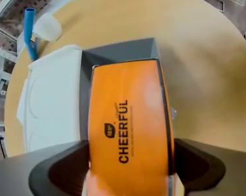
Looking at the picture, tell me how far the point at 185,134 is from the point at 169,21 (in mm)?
251

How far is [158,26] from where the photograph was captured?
0.19 m

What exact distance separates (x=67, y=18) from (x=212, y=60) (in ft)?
1.57

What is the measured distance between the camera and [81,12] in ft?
0.89

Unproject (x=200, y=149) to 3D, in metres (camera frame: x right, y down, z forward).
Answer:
(0.063, 0.043, 0.062)

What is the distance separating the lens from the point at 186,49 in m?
0.16

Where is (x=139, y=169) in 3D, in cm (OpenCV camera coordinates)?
(1.4, 6.5, 7.9)

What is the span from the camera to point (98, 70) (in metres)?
0.11

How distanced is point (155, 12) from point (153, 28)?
0.07 meters

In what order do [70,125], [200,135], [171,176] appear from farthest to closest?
[200,135]
[70,125]
[171,176]

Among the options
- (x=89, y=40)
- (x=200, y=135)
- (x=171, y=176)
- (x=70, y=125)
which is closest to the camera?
(x=171, y=176)

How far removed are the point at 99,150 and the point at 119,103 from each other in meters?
0.05

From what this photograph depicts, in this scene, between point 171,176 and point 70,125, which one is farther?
point 70,125

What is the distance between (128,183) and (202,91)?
0.17m

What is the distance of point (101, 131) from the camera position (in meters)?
0.10

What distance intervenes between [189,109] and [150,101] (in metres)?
0.10

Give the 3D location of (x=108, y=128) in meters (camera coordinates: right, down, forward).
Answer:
(-0.014, 0.030, 0.096)

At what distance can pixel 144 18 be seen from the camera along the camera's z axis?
0.658 ft

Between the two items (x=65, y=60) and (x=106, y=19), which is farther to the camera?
(x=106, y=19)

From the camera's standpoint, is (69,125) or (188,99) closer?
(69,125)

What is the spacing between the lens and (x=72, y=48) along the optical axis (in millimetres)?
124

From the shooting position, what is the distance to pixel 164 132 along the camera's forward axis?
0.09 metres

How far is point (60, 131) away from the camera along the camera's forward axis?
0.353 ft
